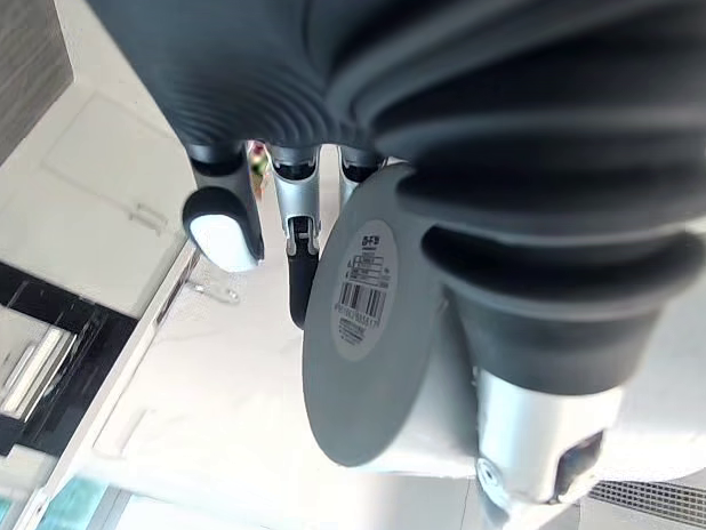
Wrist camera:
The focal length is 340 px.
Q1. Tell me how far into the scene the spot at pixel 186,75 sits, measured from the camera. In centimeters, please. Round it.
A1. 7cm

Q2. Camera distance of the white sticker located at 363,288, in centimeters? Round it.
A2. 10cm

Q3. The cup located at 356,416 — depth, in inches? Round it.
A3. 4in

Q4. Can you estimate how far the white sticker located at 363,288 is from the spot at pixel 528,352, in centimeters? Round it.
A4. 5cm

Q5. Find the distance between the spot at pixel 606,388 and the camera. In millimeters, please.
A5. 60mm

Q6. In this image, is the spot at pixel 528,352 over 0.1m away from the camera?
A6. No

